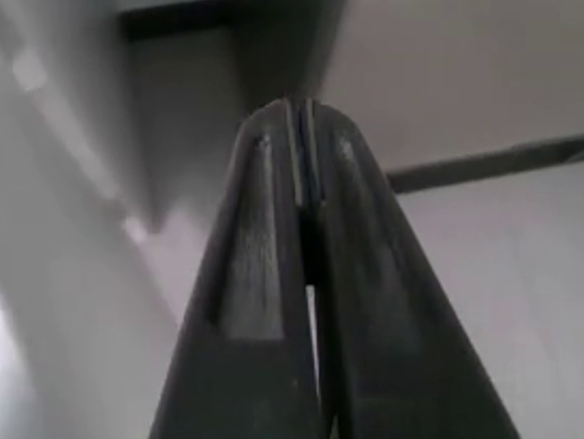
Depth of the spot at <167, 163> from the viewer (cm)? Around 103.2 cm.
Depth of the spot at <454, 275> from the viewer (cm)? Around 104.7 cm.
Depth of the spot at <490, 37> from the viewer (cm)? Around 50.3 cm.
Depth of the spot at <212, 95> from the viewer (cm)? Around 104.7 cm.
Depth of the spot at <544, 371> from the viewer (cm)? Around 104.4 cm.
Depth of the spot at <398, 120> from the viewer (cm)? Around 64.8 cm.
